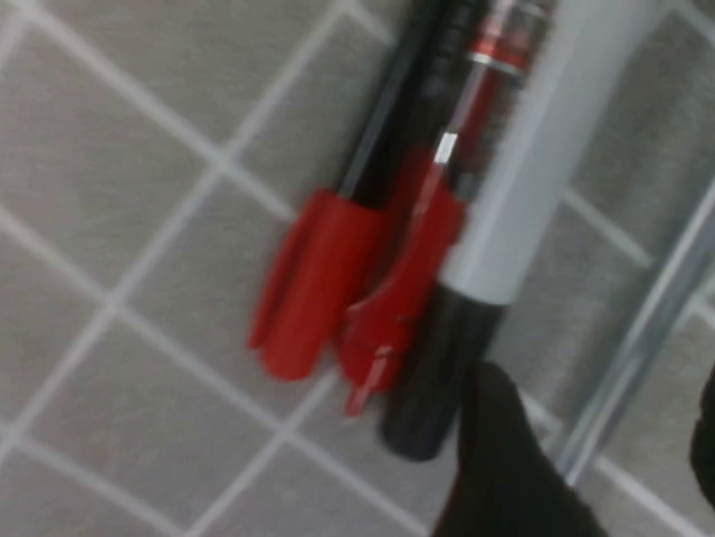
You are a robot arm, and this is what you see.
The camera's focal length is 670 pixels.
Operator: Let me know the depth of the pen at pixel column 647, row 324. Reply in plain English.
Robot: Measured from the camera, the pen at pixel column 647, row 324 is 6.0 inches away.
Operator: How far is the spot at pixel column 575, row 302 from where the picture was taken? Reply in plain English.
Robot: The spot at pixel column 575, row 302 appears at a camera distance of 5.9 inches.
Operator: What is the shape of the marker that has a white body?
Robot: It is a long, straight cylinder.
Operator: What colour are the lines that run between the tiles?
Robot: The lines between the tiles are light grey.
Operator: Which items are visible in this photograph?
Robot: The photograph shows several capped pens or markers, a clear rod-like object and dark gripper parts on a tiled surface.
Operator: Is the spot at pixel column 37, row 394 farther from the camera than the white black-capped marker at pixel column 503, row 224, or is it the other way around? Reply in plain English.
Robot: Comparing the spot at pixel column 37, row 394 with the white black-capped marker at pixel column 503, row 224, the object at greater depth is the spot at pixel column 37, row 394.
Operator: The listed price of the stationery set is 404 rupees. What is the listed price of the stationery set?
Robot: 404 rupees
